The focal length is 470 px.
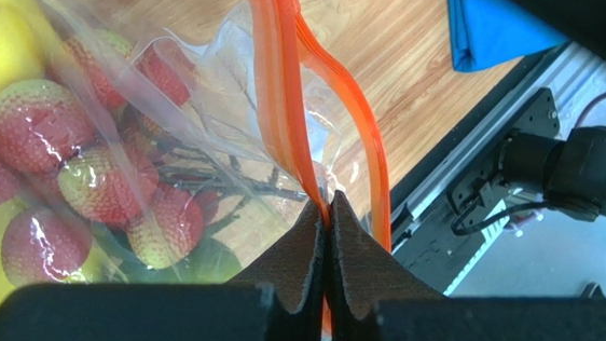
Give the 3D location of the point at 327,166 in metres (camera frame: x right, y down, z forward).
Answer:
(0.022, -0.004, 0.402)

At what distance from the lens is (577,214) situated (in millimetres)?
440

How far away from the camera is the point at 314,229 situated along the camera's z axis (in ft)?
0.365

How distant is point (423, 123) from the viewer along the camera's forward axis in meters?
0.457

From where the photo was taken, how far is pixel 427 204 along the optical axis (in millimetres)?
482

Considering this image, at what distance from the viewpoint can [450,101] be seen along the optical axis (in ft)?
1.542

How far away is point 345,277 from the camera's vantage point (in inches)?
3.28

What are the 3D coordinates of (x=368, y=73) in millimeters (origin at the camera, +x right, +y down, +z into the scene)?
(58, -86, 406)

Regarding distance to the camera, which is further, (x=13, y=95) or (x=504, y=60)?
(x=504, y=60)

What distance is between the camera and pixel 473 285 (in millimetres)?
554

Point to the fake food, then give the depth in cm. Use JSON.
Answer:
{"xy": [43, 147], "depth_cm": 20.9}

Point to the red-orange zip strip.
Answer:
(278,82)

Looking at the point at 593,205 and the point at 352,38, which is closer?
the point at 352,38

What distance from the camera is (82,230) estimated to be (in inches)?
8.70

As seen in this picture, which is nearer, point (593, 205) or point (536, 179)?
point (593, 205)

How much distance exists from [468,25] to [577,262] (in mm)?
460

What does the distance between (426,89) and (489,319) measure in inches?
17.28

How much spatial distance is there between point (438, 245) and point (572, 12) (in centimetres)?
39.3

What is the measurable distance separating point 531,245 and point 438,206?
0.205m
